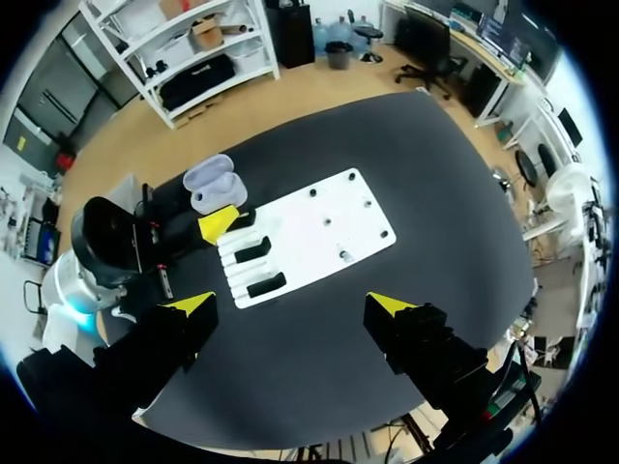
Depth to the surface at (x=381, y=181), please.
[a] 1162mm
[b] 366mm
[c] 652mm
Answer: [b]
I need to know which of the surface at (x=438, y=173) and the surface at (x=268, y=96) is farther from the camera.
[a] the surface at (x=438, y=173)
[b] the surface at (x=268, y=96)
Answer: [b]
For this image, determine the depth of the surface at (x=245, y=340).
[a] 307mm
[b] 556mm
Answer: [a]
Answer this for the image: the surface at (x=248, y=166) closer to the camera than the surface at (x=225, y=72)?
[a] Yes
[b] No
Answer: [a]
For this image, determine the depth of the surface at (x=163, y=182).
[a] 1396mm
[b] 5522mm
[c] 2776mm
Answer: [a]
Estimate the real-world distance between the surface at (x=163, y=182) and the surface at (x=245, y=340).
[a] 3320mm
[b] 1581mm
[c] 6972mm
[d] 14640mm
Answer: [b]
